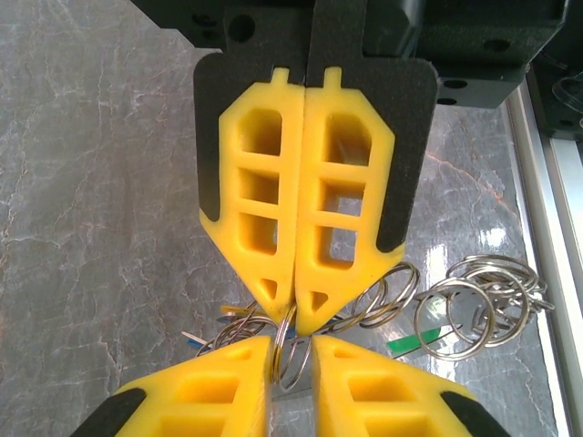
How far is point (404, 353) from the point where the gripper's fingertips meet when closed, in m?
0.162

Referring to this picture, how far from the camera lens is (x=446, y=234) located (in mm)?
268

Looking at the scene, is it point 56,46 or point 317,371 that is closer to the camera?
point 317,371

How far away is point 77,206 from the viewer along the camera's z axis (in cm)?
27.5

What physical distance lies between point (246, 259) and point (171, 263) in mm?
180

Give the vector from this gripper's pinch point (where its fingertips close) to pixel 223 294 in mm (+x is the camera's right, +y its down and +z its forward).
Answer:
(-45, 17, 152)

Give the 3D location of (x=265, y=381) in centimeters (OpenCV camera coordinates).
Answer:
(-0.5, 3.6, 7.9)

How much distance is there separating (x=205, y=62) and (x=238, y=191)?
0.099 ft

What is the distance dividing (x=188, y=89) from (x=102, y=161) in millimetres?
102

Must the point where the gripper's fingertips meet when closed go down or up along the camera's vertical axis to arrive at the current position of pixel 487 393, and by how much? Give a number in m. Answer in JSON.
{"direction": "down", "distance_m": 0.073}

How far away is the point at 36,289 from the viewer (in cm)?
24.6

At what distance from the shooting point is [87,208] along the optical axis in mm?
274

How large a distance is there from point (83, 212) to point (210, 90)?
0.238 m

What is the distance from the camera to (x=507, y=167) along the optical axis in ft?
0.971

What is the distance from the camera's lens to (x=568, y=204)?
0.282m

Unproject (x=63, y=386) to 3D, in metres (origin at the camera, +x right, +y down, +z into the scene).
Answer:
(-0.138, 0.103, 0.218)

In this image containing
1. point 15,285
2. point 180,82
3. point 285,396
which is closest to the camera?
point 285,396

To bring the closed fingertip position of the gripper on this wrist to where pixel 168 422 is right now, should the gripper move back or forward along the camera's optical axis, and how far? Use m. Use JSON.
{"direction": "back", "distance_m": 0.034}

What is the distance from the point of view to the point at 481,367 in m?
0.226

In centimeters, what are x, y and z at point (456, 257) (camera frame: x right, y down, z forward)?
(12.4, 2.8, 26.0)

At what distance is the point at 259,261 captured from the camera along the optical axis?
9.1 cm

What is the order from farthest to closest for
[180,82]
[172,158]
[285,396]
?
[180,82] > [172,158] > [285,396]

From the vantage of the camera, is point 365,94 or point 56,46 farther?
point 56,46

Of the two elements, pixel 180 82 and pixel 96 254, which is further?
pixel 180 82

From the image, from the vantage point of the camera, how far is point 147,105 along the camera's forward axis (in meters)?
0.323

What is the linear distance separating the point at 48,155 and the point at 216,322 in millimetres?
204

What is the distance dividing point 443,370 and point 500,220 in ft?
0.408
